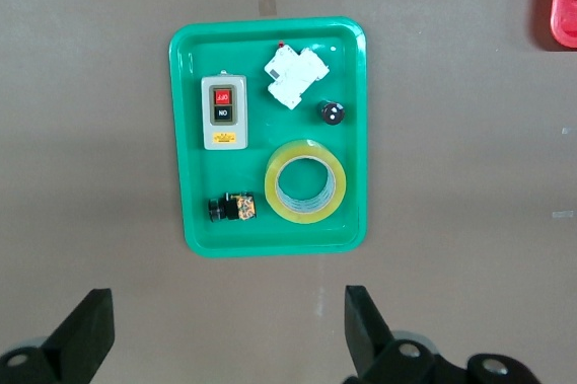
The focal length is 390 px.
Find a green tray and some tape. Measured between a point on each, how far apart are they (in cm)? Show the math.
Green tray: pixel (239, 48), depth ≈ 54.6 cm
Tape: pixel (311, 210), depth ≈ 54.8 cm
Difference across the image ≈ 24.7 cm
Depth difference = 54.8 - 54.6 = 0.2 cm
Straight-line distance = √(difference across the image² + depth difference²) = √(24.7² + 0.2²) = 24.7 cm
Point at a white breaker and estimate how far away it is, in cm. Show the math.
Location: (294, 71)
Edges: (272, 93), (311, 51)
Size in the image = √((311 - 272)² + (93 - 51)²) = 57 px
True size ≈ 7.5 cm
Distance = focal length · true size / size in the image = 390 · 7.5 / 57 = 51.3 cm
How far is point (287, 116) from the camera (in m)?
0.565
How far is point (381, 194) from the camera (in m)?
0.585
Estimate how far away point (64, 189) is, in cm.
59.0
